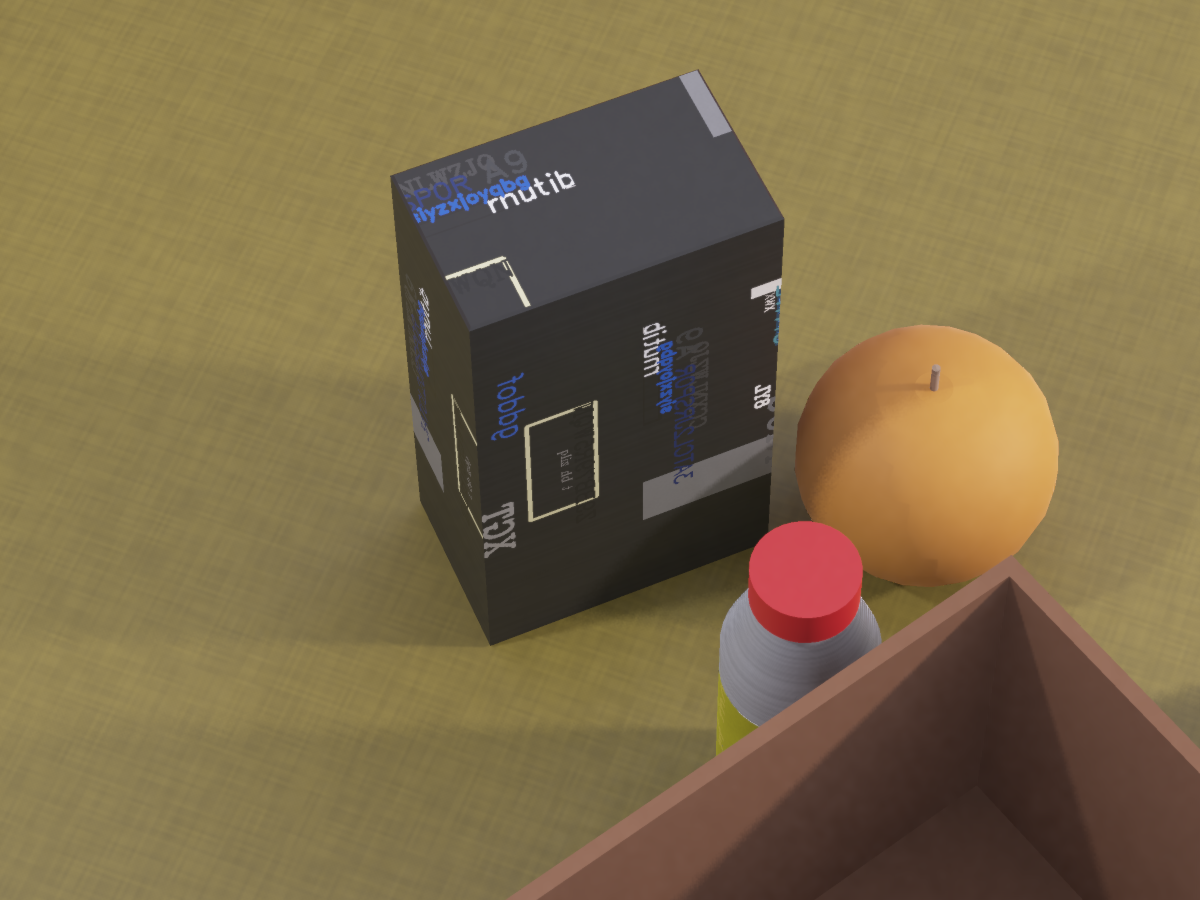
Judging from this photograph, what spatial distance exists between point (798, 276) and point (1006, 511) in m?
0.14

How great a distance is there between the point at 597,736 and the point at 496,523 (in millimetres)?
80

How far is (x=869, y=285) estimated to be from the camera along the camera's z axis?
119.9cm

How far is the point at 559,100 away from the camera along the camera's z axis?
124.1 centimetres

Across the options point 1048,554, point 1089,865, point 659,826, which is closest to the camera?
point 659,826

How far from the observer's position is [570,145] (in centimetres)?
102.2

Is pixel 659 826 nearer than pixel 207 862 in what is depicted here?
Yes

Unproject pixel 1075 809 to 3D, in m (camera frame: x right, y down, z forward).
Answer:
(0.132, 0.100, 1.045)

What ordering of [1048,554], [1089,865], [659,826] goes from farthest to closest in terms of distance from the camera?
[1048,554]
[1089,865]
[659,826]

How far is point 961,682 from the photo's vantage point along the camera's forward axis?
3.380ft

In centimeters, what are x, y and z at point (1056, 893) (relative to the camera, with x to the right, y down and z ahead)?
(13.1, 12.7, 107.7)

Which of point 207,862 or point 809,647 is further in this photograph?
point 207,862

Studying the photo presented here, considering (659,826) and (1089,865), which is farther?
(1089,865)

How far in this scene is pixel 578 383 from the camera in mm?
1031

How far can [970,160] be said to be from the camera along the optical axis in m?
1.23

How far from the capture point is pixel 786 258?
1.21 m

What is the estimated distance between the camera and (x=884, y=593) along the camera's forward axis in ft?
3.73

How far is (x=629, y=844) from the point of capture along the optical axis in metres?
0.96

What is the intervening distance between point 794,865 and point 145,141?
1.153ft

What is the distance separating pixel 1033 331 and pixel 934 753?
7.33 inches

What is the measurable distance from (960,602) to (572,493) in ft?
0.44

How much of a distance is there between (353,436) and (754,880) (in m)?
0.22

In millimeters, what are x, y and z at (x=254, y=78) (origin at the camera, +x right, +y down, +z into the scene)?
(-115, -123, 1248)
